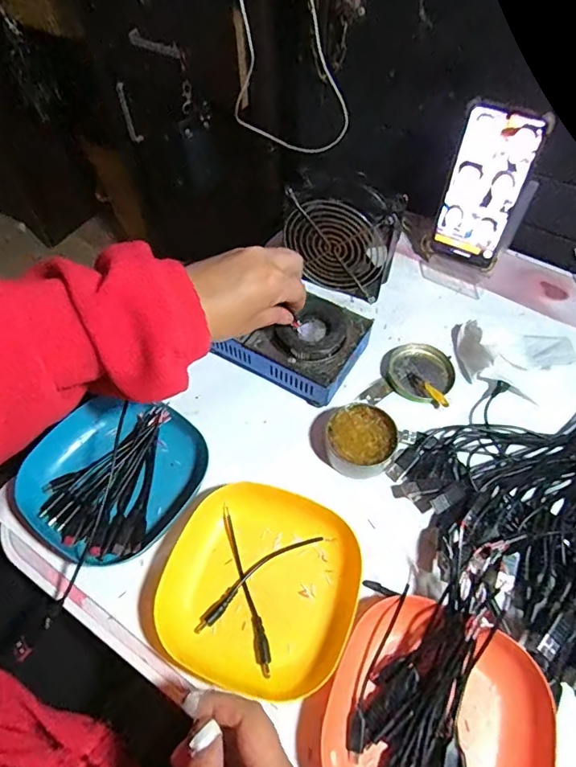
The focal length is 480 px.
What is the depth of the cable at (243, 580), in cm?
38.0
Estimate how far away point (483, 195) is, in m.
0.508
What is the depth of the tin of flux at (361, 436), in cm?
44.0
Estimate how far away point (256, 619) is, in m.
0.370
